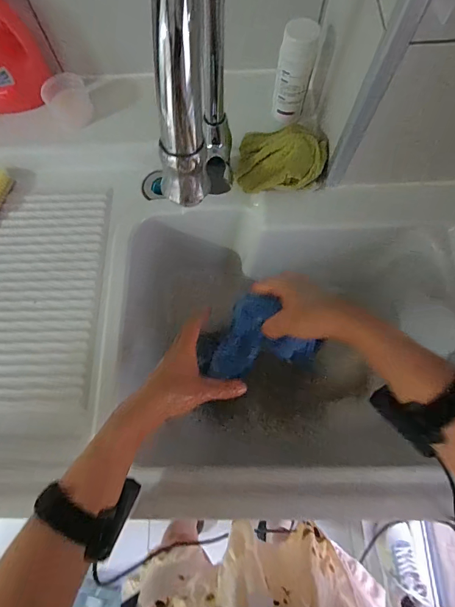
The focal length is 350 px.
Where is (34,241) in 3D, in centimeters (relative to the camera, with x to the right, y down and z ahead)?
(-29.0, -9.4, 51.3)

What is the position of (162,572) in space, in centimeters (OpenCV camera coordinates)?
(-10.3, 41.9, 57.8)

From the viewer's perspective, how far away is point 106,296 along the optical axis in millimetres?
491

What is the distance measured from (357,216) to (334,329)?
0.24 metres

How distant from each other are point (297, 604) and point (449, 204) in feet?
1.68

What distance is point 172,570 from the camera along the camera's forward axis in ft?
1.89

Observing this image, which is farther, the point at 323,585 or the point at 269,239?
the point at 269,239

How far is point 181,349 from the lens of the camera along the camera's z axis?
15.35 inches

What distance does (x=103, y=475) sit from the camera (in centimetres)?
31.0

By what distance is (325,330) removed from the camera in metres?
0.37

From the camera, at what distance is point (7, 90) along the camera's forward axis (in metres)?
0.51

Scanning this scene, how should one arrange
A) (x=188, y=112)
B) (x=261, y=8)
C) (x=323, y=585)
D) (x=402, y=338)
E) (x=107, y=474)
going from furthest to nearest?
1. (x=261, y=8)
2. (x=323, y=585)
3. (x=402, y=338)
4. (x=107, y=474)
5. (x=188, y=112)

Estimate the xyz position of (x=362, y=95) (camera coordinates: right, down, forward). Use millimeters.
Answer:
(141, -218, 364)

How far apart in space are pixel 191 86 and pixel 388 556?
1275 millimetres

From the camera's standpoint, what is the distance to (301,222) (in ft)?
1.76

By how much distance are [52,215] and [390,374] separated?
1.772 feet

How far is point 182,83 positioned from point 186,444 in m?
0.55

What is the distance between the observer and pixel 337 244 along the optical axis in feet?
1.81

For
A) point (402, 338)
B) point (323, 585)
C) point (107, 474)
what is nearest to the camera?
point (107, 474)

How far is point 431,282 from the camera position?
1.691ft

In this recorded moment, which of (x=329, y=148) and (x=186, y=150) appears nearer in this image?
(x=186, y=150)

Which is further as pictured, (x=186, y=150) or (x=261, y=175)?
(x=261, y=175)

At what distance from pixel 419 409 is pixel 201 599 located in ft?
1.04
